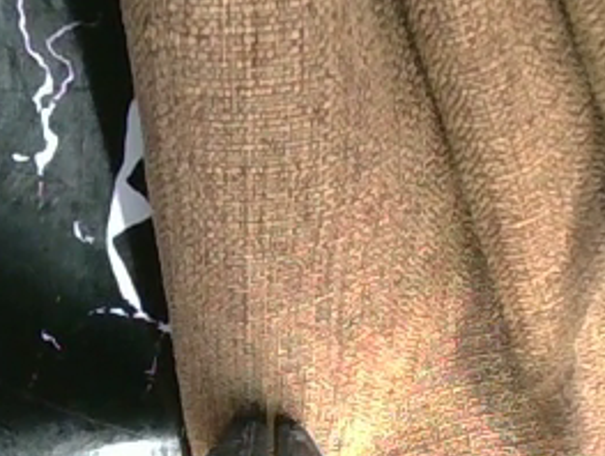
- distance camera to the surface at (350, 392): 13.9 centimetres
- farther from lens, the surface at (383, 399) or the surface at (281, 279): the surface at (383, 399)
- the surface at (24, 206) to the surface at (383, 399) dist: 6.6 centimetres
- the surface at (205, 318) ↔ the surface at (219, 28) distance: 4.2 centimetres
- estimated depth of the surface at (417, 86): 11.9 centimetres
